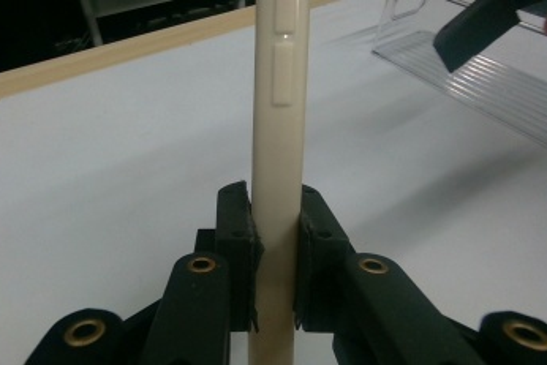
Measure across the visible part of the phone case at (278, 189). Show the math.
Real size ≈ 1.2 cm
Edges: (252, 188), (300, 190)
Size in pixels = √((300 − 252)² + (190 − 188)²) = 48 px
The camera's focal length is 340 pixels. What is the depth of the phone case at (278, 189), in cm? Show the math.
Depth = focal length × real size ÷ size in pixels = 340 × 1.2 ÷ 48 = 8.5 cm
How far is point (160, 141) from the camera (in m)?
0.28
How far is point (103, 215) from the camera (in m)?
0.23
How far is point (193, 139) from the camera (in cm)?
27.6
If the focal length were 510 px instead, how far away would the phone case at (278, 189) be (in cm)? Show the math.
Depth = focal length × real size ÷ size in pixels = 510 × 1.2 ÷ 48 = 12.8 cm
